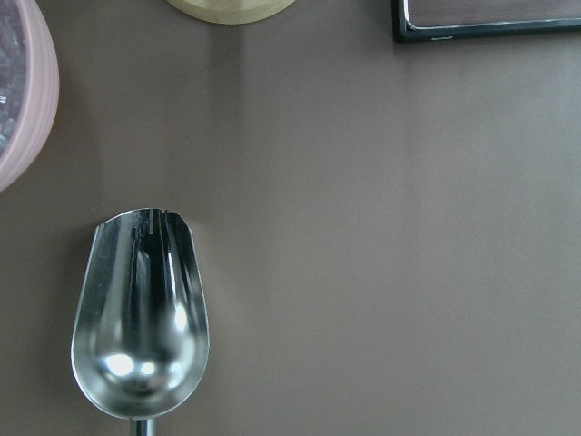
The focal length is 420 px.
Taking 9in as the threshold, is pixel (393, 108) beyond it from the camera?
yes

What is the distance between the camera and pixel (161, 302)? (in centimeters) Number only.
30.8

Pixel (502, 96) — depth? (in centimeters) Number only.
32.7

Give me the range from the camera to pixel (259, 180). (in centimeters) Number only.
32.7

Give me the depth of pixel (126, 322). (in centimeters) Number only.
30.4

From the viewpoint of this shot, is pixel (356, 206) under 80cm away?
yes

